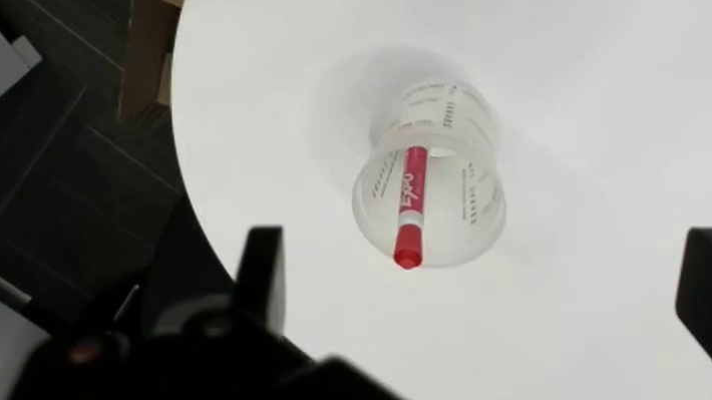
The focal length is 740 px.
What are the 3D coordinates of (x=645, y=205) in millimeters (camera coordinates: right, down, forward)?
(213, 3, 547)

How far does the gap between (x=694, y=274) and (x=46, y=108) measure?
1415mm

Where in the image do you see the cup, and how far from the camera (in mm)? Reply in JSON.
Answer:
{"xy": [471, 198], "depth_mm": 455}

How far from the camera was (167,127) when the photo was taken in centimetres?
137.7

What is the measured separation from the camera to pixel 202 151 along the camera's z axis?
1.884 ft

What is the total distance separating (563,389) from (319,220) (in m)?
0.277

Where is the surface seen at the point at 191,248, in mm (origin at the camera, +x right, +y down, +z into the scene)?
(-223, 65, 995)

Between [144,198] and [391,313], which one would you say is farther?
[144,198]

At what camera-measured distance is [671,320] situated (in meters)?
0.606

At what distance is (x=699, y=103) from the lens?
1.617 ft

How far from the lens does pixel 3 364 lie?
63.48 inches

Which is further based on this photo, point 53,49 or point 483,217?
point 53,49

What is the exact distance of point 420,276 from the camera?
627 millimetres

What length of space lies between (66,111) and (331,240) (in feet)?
3.148

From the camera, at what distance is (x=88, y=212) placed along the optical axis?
1.544 metres

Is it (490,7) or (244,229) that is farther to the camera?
(244,229)

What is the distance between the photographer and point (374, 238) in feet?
1.492

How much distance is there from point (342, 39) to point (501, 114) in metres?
0.125
